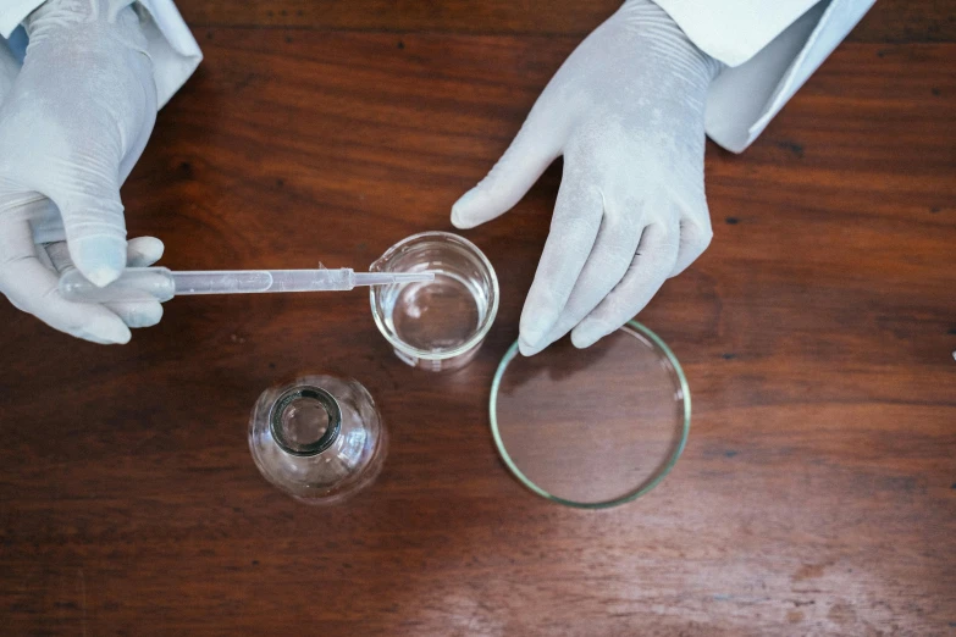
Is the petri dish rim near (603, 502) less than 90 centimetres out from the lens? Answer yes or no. yes
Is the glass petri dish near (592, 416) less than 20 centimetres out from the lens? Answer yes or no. no
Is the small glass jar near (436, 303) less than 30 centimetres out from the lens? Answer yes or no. no
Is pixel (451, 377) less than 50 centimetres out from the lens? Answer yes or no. yes
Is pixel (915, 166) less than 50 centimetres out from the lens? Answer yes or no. yes
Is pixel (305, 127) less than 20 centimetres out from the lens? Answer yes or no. no
